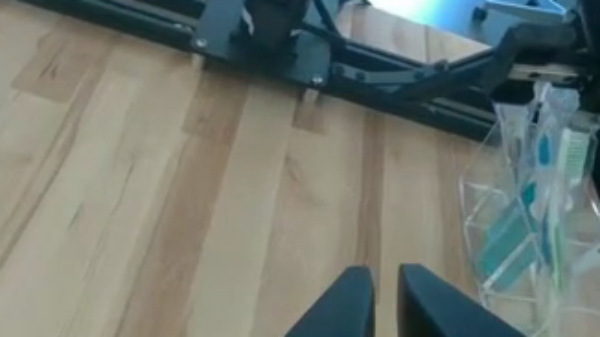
<question>Report the depth value at pixel [43, 142].</question>
<answer>Around 44.3 cm.</answer>
<question>Work out how far pixel [4, 323] is from the camera's viewpoint.</question>
<answer>Approximately 34.8 cm.</answer>
<question>Pixel [534, 304] — depth?</question>
<answer>I'd say 44.5 cm.</answer>
<question>how about pixel [378, 201], is it farther than 20 cm from the camera</question>
<answer>yes</answer>
<question>At what distance from the camera does pixel [545, 242] appear?</question>
<answer>About 39.7 cm from the camera.</answer>
<question>Which of pixel [116, 137] and pixel [192, 334] is at the greater distance from the camera?</question>
<answer>Pixel [116, 137] is the more distant one.</answer>
